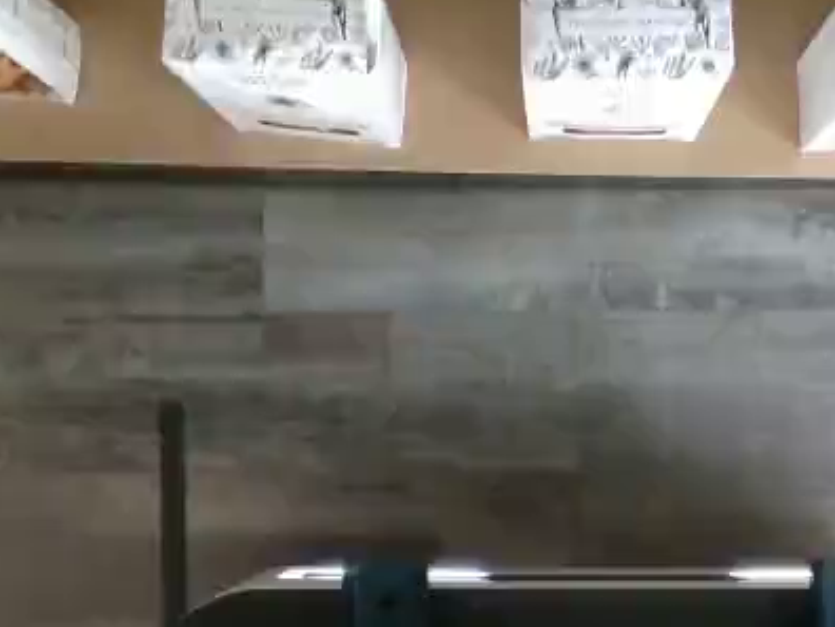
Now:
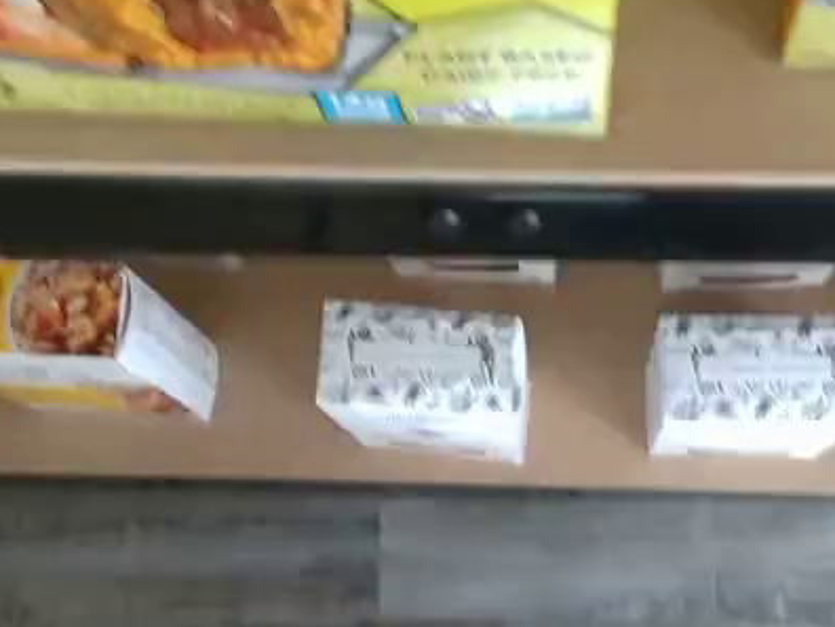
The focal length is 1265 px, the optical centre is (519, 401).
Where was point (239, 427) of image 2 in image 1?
[105, 109]
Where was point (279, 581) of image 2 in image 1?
[162, 273]
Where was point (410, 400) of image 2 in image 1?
[259, 57]
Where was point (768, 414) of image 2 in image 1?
[629, 72]
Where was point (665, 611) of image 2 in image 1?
[549, 301]
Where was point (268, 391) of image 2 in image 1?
[135, 71]
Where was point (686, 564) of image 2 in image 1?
[570, 254]
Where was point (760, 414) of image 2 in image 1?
[621, 72]
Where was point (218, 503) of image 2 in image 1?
[95, 194]
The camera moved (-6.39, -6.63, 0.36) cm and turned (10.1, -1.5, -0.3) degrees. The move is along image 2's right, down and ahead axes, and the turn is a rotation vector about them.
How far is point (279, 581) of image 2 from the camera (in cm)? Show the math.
Same point in image 1: (162, 273)
Lens distortion: small
Corrected for the turn = (162, 273) rotated by (-10.1, 1.5, 0.3) degrees = (198, 495)
Parallax in y = 495 − 581 = -86 px
Pixels from centre = 495 − 401 = 94 px
Depth = (focal length × move down − pixels from centre × move ahead) ÷ parallax = (1265 × (-6.63) − 94 × 0.36) ÷ (-86) = (-8386.95 − 33.84) ÷ (-86) = -8420.79 ÷ (-86) = 97.9 cm
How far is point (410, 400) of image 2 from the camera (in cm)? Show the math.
Same point in image 1: (259, 57)
Lens distortion: small
Corrected for the turn = (259, 57) rotated by (-10.1, 1.5, 0.3) degrees = (302, 288)
Parallax in y = 288 − 400 = -112 px
Pixels from centre = 288 − 401 = -113 px
Depth = (focal length × move down − pixels from centre × move ahead) ÷ parallax = (1265 × (-6.63) − (-113) × 0.36) ÷ (-112) = (-8386.95 − (-40.68)) ÷ (-112) = -8346.27 ÷ (-112) = 74.5 cm
